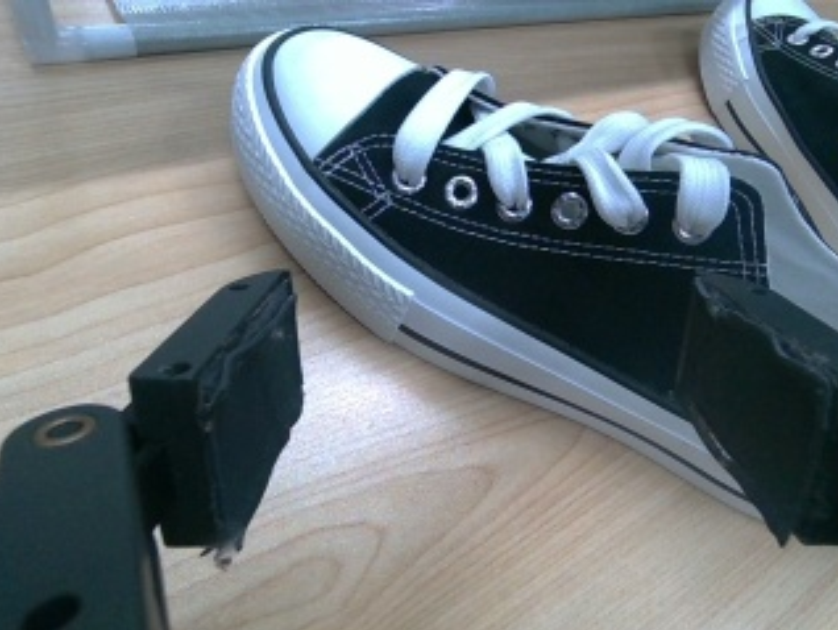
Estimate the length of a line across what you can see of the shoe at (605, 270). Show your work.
True size ~ 9.1 cm
Opposite edges: (542, 405), (676, 122)
Apparent size = sqrt((676 - 542)**2 + (405 - 122)**2) = 313 px
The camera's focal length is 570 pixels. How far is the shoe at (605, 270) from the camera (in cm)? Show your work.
Depth = focal length * true size / apparent size = 570 * 9.1 / 313 = 16.6 cm
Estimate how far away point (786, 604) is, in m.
0.175
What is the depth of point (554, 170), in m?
0.156
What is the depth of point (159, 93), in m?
0.213
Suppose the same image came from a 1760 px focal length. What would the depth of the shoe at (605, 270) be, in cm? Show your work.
Depth = focal length * true size / apparent size = 1760 * 9.1 / 313 = 51.2 cm
